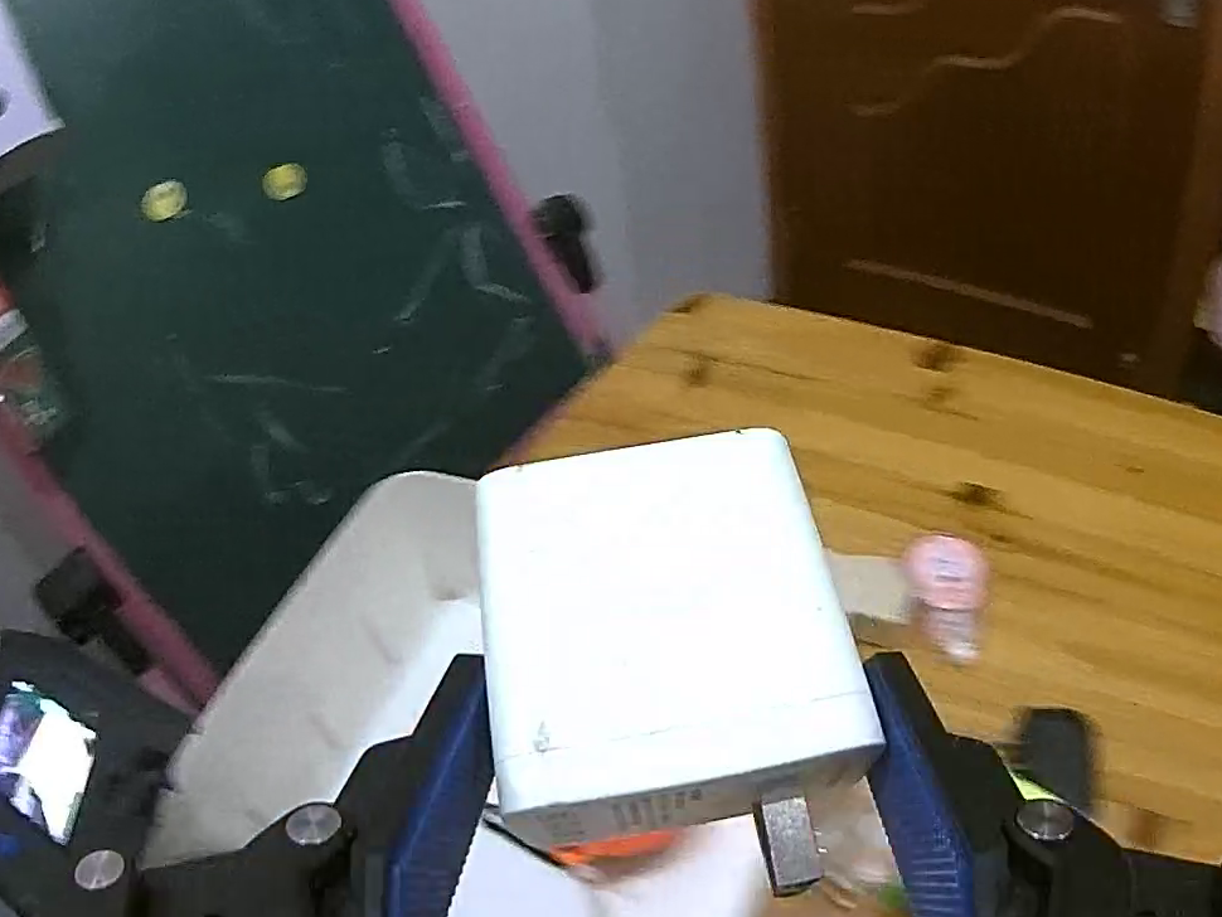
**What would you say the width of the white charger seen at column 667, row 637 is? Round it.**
roughly 5 cm

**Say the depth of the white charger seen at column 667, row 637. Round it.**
roughly 11 cm

